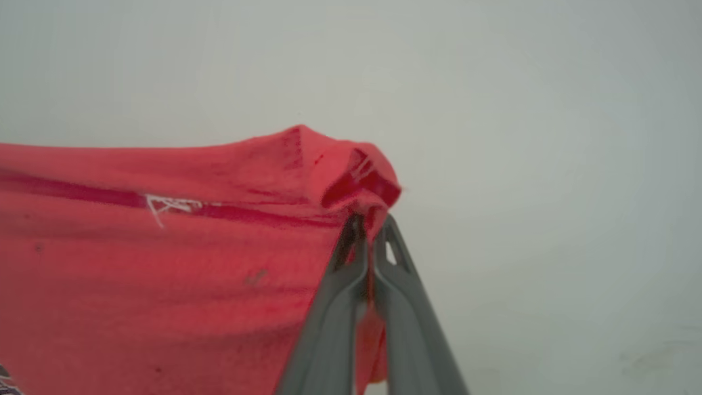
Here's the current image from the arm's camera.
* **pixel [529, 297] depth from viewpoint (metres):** 0.358
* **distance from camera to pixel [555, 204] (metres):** 0.319
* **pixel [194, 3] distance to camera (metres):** 0.352
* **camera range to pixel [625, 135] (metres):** 0.314
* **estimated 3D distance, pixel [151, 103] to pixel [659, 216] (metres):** 0.529
